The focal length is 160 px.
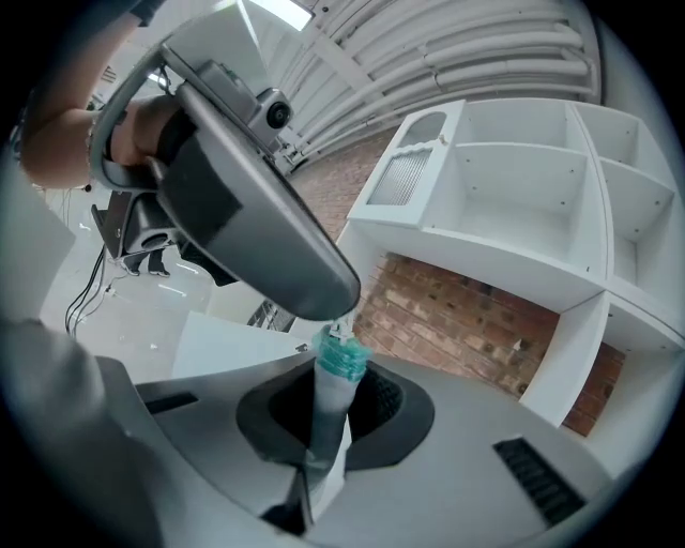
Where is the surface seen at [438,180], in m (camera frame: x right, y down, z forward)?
(0.260, -0.240, 0.362)

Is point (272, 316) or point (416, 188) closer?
point (416, 188)

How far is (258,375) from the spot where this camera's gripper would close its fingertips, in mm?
61

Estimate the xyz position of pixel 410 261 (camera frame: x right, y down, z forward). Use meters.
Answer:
(0.314, -0.036, 0.698)

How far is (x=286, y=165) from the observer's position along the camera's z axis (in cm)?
335.1

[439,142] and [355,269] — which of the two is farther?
[355,269]

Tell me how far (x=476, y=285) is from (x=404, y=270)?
1.012 feet

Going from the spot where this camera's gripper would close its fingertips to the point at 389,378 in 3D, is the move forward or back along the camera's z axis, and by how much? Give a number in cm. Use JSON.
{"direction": "back", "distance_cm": 5.3}

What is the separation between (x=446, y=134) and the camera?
377 millimetres

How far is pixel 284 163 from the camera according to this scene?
3.312 m

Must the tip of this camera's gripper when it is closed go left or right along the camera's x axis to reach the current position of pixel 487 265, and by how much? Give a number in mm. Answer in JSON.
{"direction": "right", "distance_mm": 359}

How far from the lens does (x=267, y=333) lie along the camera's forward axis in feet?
1.723

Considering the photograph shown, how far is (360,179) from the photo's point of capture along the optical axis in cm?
128.3

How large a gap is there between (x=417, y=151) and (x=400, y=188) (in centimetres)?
17.6

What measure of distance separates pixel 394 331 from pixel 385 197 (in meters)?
0.519

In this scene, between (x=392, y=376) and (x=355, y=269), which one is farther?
(x=355, y=269)

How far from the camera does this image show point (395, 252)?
2.249 ft

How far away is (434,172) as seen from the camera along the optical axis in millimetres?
370

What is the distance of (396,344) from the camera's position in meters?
0.603

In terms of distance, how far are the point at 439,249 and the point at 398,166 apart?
338 millimetres

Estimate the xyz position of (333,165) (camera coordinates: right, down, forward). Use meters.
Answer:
(-0.104, -1.358, 1.883)

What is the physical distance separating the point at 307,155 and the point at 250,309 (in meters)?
2.722

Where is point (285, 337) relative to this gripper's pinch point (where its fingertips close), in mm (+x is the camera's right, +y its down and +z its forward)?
(-205, 204, 457)

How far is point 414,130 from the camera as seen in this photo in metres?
0.510

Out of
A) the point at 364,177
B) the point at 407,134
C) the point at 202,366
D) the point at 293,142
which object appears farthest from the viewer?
the point at 293,142

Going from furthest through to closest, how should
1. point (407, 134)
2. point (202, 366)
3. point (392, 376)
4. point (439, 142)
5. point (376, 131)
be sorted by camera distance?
point (376, 131)
point (407, 134)
point (439, 142)
point (202, 366)
point (392, 376)

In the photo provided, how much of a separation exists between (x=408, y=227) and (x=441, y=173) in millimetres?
187
